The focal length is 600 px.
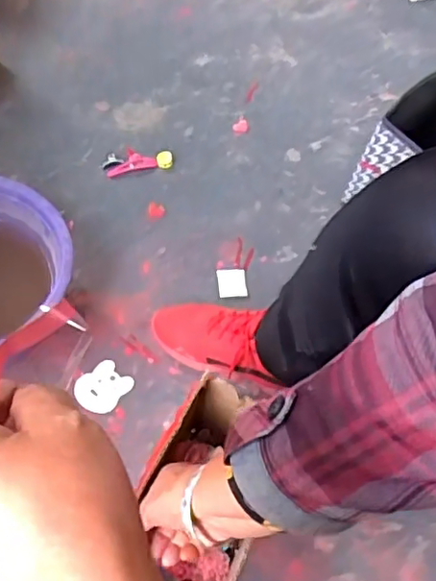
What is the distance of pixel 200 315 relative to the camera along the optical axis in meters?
0.79

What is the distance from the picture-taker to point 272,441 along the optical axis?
0.39m

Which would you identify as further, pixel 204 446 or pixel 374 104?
pixel 374 104

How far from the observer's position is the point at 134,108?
1.09 metres

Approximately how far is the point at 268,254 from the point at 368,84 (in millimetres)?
485

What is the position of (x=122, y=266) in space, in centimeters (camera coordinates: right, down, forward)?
(-14.0, -3.5, 86.3)

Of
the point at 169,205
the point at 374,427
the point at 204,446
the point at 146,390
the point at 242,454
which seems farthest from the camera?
the point at 169,205

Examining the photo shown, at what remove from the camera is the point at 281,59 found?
123.4cm

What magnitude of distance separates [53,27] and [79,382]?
0.81 metres

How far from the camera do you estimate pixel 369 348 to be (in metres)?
0.35

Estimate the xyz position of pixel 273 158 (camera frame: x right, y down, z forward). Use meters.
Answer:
(0.094, -0.226, 1.037)

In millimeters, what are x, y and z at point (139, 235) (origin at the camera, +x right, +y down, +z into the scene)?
(-120, -83, 904)

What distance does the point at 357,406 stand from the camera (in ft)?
1.13

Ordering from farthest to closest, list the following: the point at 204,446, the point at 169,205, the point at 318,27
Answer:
the point at 318,27 → the point at 169,205 → the point at 204,446

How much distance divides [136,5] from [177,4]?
93 millimetres

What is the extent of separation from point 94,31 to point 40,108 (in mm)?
219

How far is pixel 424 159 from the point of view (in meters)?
0.40

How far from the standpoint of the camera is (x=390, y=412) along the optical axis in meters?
0.33

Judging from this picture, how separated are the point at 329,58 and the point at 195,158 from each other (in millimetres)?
407

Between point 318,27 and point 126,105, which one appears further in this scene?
point 318,27

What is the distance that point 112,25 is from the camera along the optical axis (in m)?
1.21

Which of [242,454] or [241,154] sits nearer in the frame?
[242,454]

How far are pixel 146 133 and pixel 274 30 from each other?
0.42 metres
